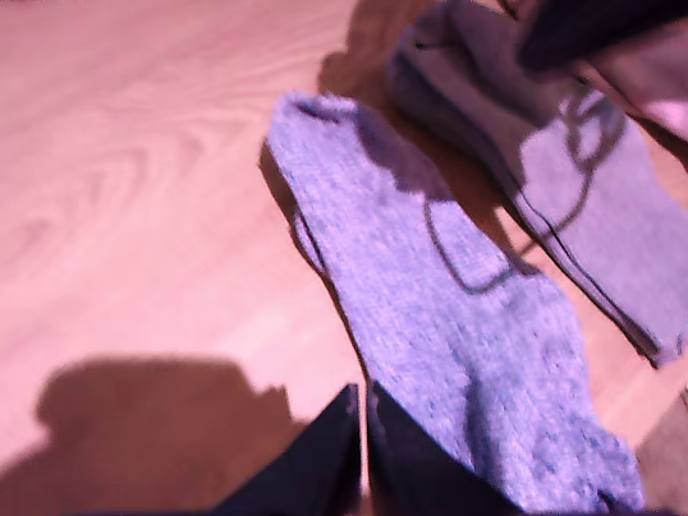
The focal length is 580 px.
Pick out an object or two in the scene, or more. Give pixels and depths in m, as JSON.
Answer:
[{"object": "blue-purple knit sock", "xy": [462, 332], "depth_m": 0.263}, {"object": "grey sock", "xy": [602, 206], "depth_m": 0.330}]

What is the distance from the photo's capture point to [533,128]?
32.5cm

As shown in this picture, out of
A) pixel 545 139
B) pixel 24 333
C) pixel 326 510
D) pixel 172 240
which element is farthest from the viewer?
pixel 545 139

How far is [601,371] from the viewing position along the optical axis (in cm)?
30.1

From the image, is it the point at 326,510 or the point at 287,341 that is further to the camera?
the point at 287,341

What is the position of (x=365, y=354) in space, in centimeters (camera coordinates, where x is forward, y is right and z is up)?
(27.1, 1.0, -4.5)

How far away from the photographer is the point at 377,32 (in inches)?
15.24

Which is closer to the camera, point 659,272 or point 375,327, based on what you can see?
point 375,327

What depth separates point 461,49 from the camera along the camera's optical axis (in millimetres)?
332

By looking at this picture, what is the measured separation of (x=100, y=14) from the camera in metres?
0.355

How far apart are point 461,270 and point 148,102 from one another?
198 millimetres

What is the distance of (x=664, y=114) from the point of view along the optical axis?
368 mm

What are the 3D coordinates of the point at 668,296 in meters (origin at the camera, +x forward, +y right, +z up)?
(0.311, 0.173, -0.021)

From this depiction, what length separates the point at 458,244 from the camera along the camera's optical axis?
0.988 feet

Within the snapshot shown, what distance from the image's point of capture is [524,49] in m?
0.169

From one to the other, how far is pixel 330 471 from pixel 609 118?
31.4cm

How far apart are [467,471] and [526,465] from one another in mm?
145
